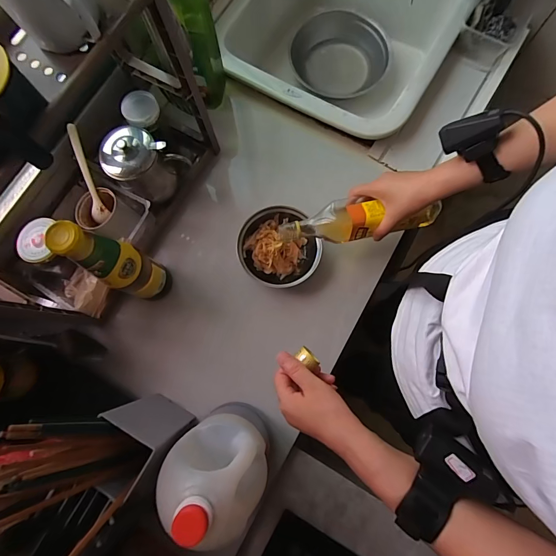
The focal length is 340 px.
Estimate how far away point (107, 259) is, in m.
0.467
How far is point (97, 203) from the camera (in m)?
0.548
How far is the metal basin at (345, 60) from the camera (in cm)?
85.0
